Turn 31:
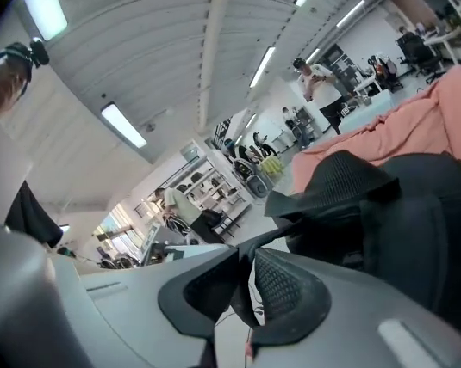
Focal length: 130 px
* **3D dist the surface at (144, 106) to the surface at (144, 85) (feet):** 1.4
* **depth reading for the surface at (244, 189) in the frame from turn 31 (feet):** 12.7
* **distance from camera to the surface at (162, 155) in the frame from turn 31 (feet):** 12.2
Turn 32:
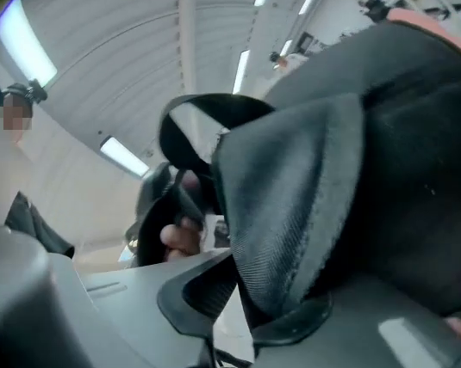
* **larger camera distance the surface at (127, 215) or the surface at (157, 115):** surface at (127, 215)
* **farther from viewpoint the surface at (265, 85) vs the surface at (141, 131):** surface at (265, 85)
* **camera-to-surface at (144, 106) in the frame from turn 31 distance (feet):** 6.4
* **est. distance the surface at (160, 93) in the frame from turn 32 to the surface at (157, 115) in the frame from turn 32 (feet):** 1.5
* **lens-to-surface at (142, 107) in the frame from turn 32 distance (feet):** 6.0
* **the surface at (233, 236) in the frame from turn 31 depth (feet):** 9.1
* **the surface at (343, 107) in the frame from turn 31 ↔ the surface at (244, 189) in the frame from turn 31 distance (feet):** 10.2
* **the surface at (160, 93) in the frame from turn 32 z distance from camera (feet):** 6.3
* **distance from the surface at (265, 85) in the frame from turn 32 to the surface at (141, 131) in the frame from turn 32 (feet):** 15.6
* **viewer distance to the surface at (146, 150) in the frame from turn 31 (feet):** 9.7
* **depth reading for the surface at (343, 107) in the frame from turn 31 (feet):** 3.7
